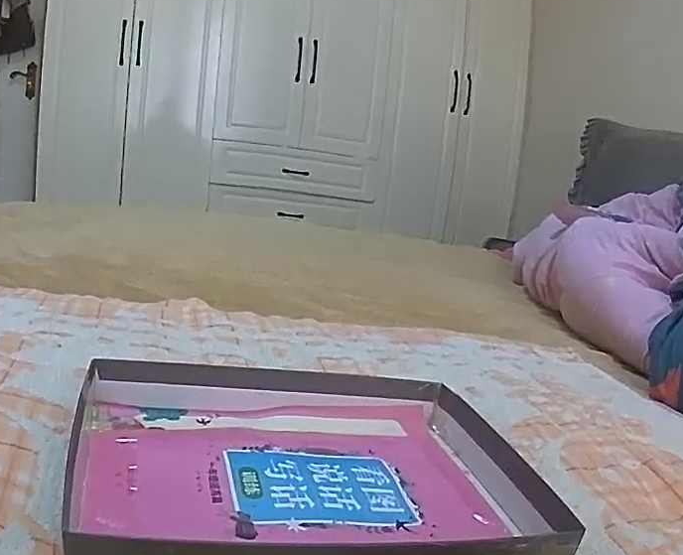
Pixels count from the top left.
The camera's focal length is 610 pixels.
> how far is the spot at (522, 194) from the spot at (119, 85) in real life
Tell me briefly.
A straight line from the spot at (119, 85) to the spot at (522, 194) would be 2.0m long.
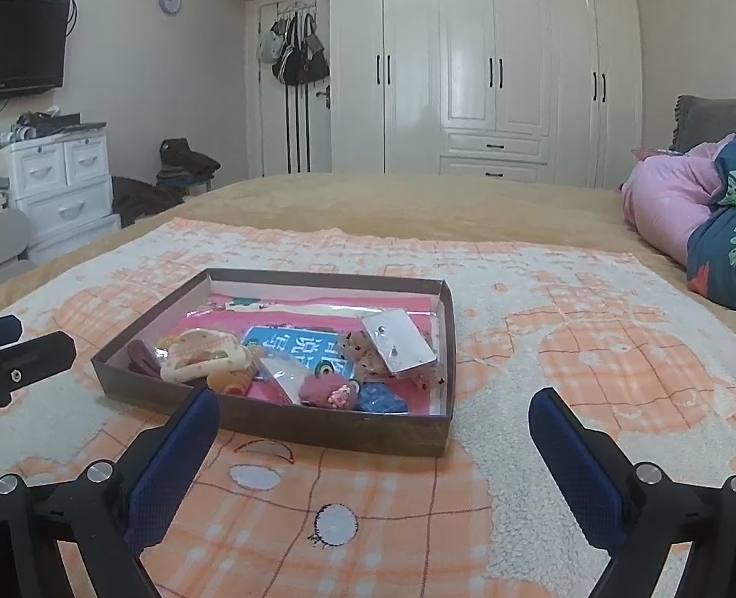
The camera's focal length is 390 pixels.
> how far is the spot at (210, 235) from the spot at (560, 62) in real life
Tell me briefly.
A straight line from the spot at (560, 62) to the spot at (210, 235) would be 2.7m long.
